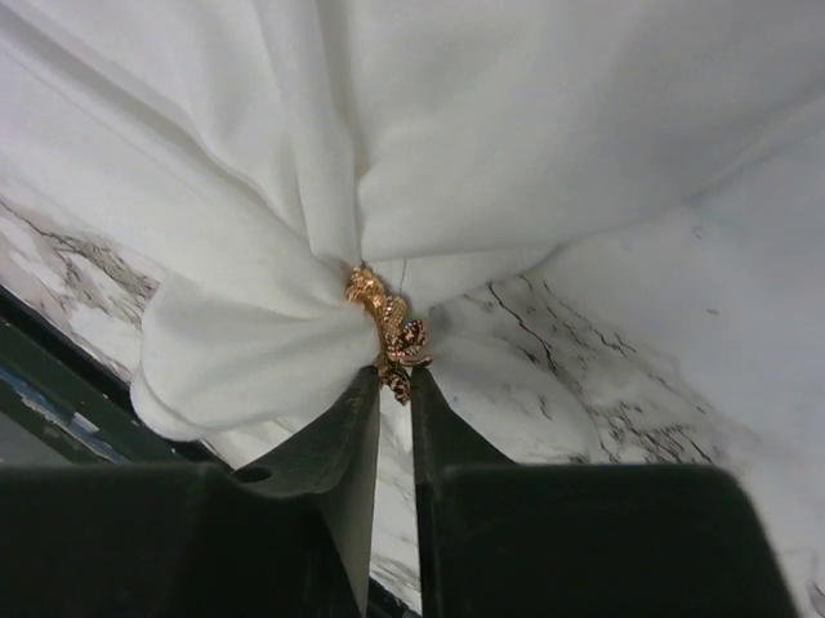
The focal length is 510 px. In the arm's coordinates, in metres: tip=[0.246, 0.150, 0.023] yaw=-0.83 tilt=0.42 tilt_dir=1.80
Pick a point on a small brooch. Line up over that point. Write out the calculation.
Small brooch: at (402, 337)
Spot straight below the gripper: (395, 378)
Gap right in the image ≈ 0.001 m
Gap up in the image ≈ 0.015 m
Image right, in the arm's axes = (cos(yaw), sin(yaw)) = (cos(-0.83), sin(-0.83)) = (0.675, -0.738)
Image up, in the arm's axes = (-sin(yaw), cos(yaw)) = (0.738, 0.675)
Move = gap right · image right + gap up · image up = 0.001 · (0.675, -0.738) + 0.015 · (0.738, 0.675) = (0.012, 0.009) m
New position = tip + move = (0.246, 0.150) + (0.012, 0.009) = (0.258, 0.159) m
Distance to move = √(0.012² + 0.009²) = 0.015 m
Lined up to begin with (within 0.02 m)? 0.015 < 0.02, so yes
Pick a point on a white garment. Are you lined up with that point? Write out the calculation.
White garment: at (264, 144)
Spot straight below the gripper: (395, 378)
Gap right in the image ≈ -0.031 m
Gap up in the image ≈ 0.065 m
Image right, in the arm's axes = (cos(yaw), sin(yaw)) = (cos(-0.83), sin(-0.83)) = (0.675, -0.738)
Image up, in the arm's axes = (-sin(yaw), cos(yaw)) = (0.738, 0.675)
Move = gap right · image right + gap up · image up = -0.031 · (0.675, -0.738) + 0.065 · (0.738, 0.675) = (0.027, 0.067) m
New position = tip + move = (0.246, 0.150) + (0.027, 0.067) = (0.273, 0.217) m
Distance to move = √(0.027² + 0.067²) = 0.072 m
Lined up (within 0.02 m)? 0.072 ≥ 0.02, so no
